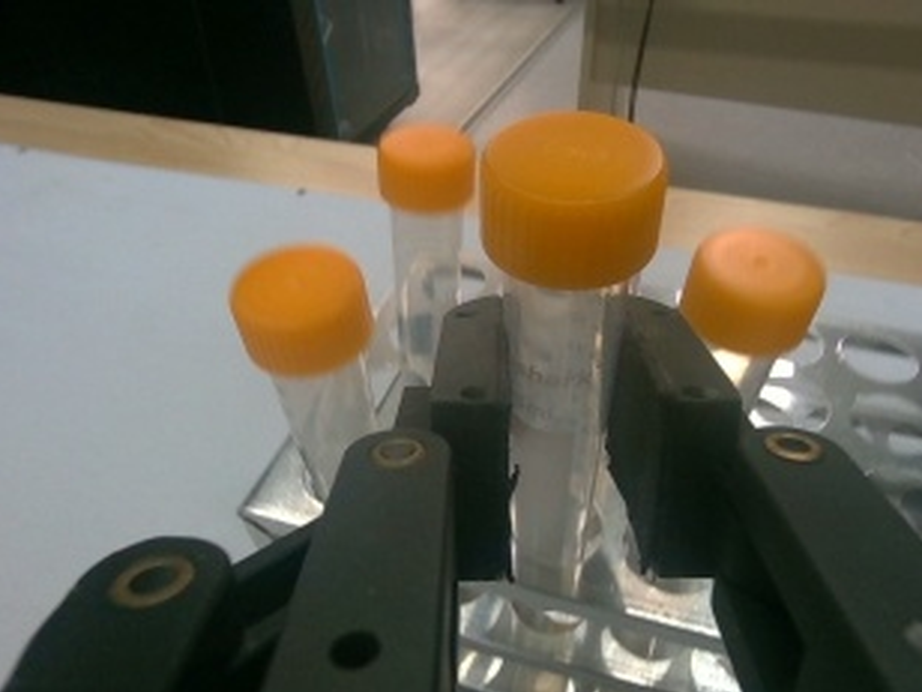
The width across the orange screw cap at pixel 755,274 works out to 2 cm.
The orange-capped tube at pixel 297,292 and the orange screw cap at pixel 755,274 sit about 7 cm from each other.
